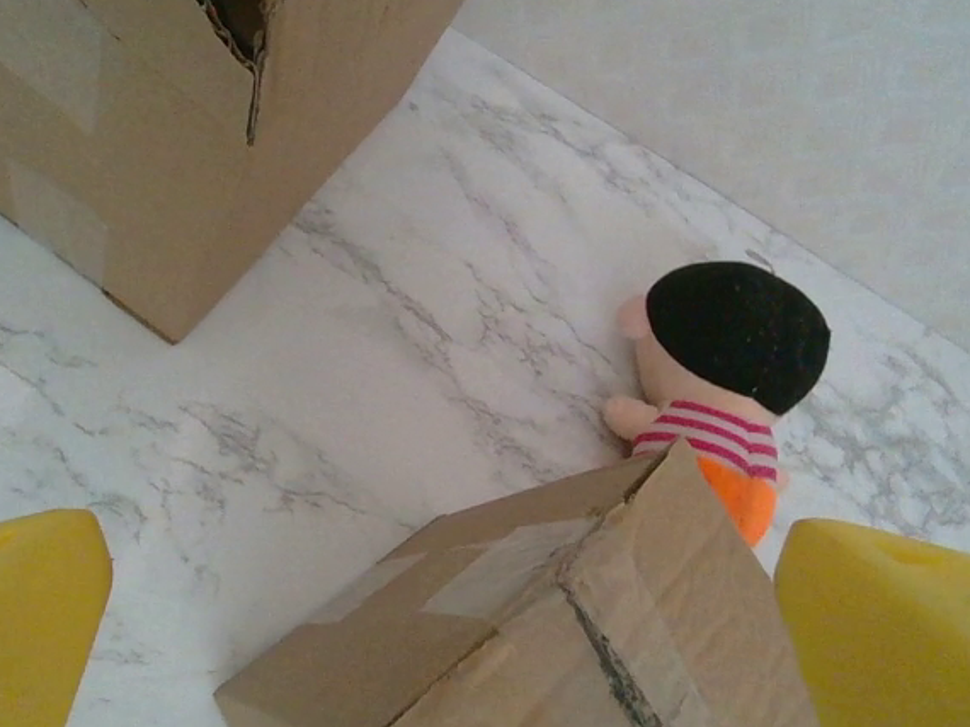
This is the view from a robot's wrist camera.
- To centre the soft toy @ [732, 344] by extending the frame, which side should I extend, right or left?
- Right
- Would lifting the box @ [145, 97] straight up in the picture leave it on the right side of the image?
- No
